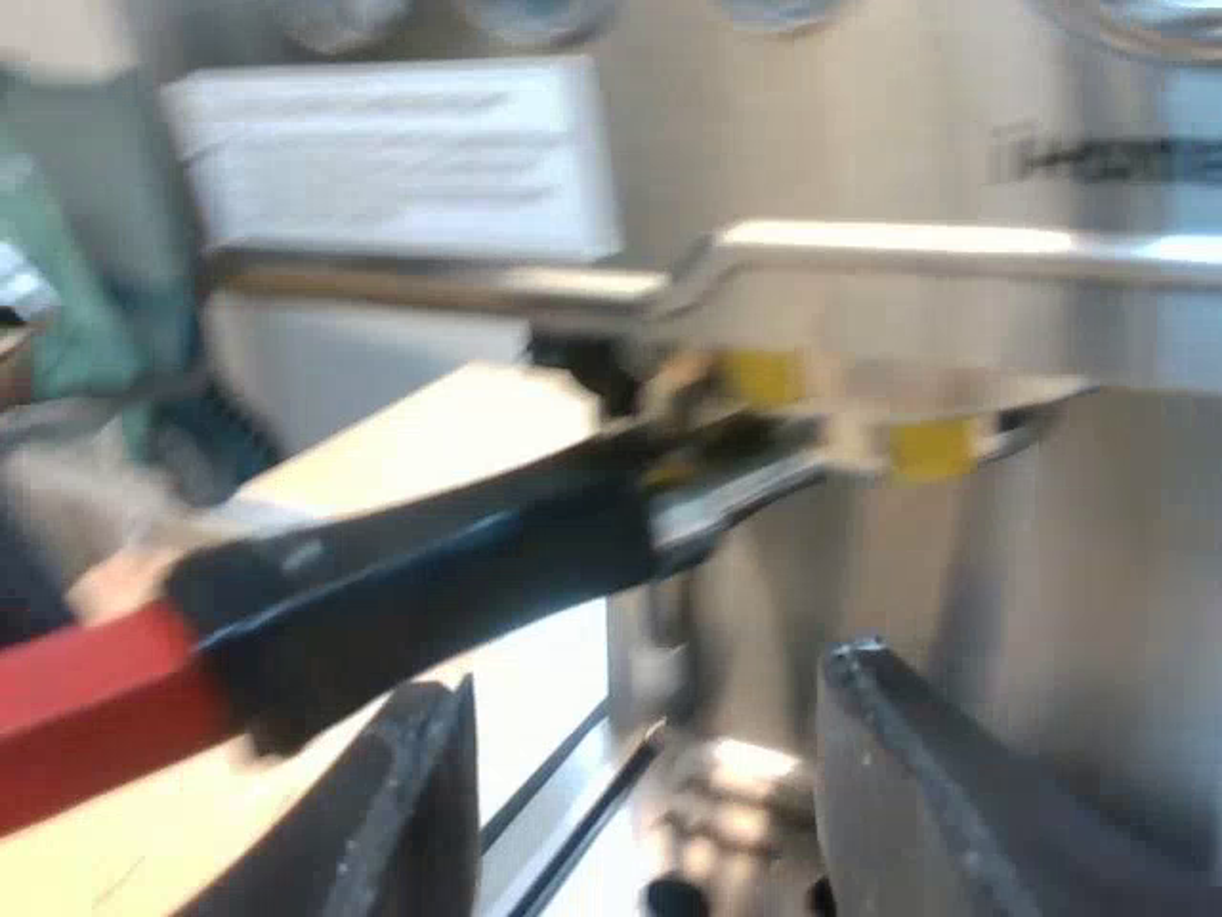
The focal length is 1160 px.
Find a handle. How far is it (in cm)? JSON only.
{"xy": [312, 619], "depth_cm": 16.9}
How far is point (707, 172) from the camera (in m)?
0.14
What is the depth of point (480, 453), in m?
0.67
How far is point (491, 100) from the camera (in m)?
0.15
